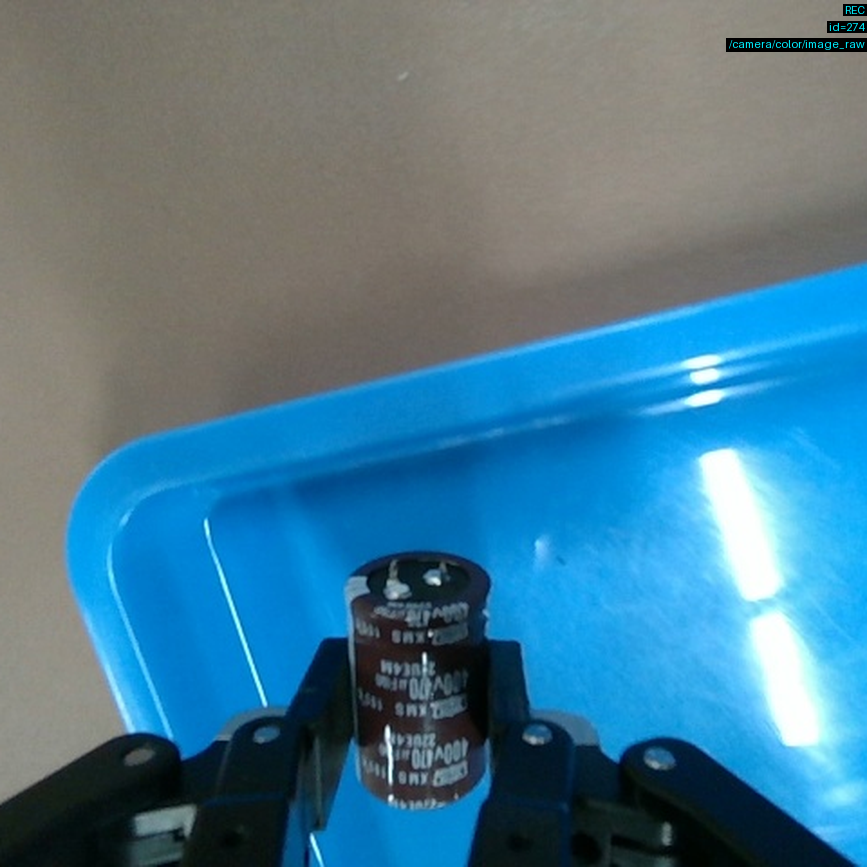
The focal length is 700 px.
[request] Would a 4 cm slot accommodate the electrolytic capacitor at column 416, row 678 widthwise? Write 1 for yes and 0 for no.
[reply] 1
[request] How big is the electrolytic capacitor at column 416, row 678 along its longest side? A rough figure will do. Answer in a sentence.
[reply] I'd guess 5 cm.
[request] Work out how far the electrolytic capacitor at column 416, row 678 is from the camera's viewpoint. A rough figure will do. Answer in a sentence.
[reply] Its depth is about 14 cm.
